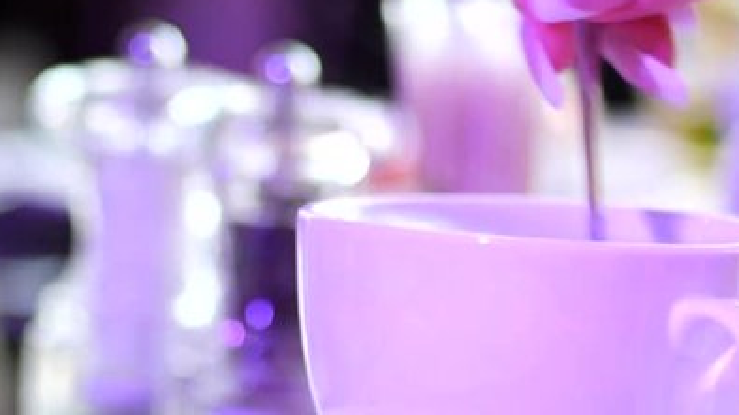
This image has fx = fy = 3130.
Query: What depth would a depth sensor at the camera report for the metal spoon at (589,117)?
A. 66.7 centimeters
B. 125.1 centimeters
Result: A
Query: Checking: how far is the cup rim at (482,199) from my camera right now?
A. 66.9 centimeters
B. 34.7 centimeters
Result: A
Query: What's the depth to the spot at pixel (471,301)?
A. 60.6 centimeters
B. 100.5 centimeters
C. 166.9 centimeters
Result: A
Query: Of the spot at pixel (352,246) and the spot at pixel (247,113), which lies nearer to the camera?
A. the spot at pixel (247,113)
B. the spot at pixel (352,246)
Result: B
Query: Tell me the distance from the camera to the spot at pixel (281,256).
A. 775.0 centimeters
B. 374.9 centimeters
C. 87.7 centimeters
D. 181.3 centimeters
Result: C
